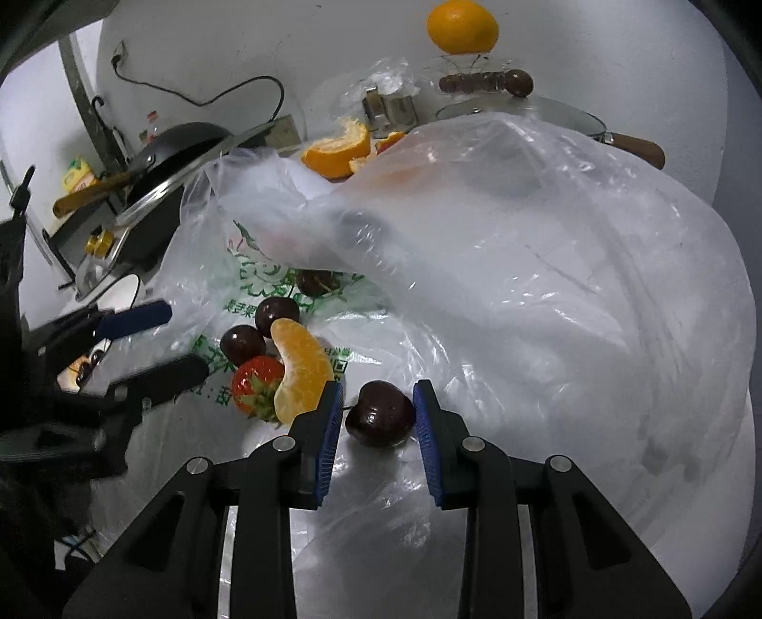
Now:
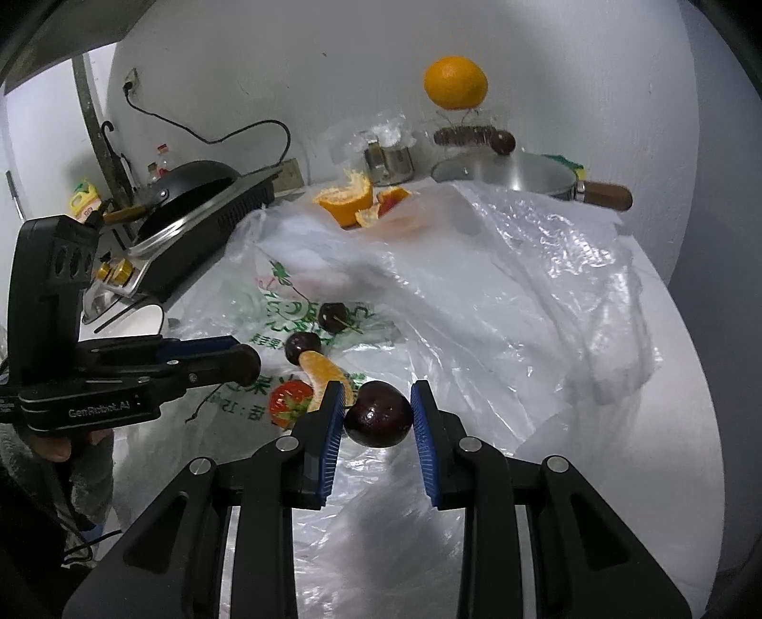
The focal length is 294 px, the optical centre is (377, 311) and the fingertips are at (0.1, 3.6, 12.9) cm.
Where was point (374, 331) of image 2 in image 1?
[361, 297]
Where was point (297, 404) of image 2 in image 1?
[265, 387]
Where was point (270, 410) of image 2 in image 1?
[233, 392]
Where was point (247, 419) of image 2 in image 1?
[214, 403]
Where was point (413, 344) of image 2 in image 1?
[408, 319]
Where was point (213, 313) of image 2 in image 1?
[184, 279]
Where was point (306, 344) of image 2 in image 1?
[279, 311]
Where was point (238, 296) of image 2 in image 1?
[207, 260]
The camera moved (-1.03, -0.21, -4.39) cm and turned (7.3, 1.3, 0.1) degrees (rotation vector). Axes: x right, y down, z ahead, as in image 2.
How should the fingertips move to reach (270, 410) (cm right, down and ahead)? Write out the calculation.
In image 1: (233, 392)
Lens distortion: too large to triangulate
Depth by eye ≈ 16.5 cm
Right of the camera ≈ -6.6 cm
Down from the camera ≈ 6.0 cm
From the fingertips = (right, down, depth) − fingertips = (-6.6, 6.0, 16.5) − (0.1, 3.6, 12.9) = (-6.7, 2.4, 3.6) cm
Would the fingertips close on that exact spot? no
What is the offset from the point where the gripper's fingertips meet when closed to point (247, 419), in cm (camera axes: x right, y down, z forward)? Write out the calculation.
In image 1: (214, 403)
Lens distortion: too large to triangulate
Depth by eye ≈ 19.2 cm
Right of the camera ≈ -9.6 cm
Down from the camera ≈ 8.0 cm
From the fingertips = (right, down, depth) − fingertips = (-9.6, 8.0, 19.2) − (0.1, 3.6, 12.9) = (-9.7, 4.4, 6.3) cm
Would the fingertips close on that exact spot? no
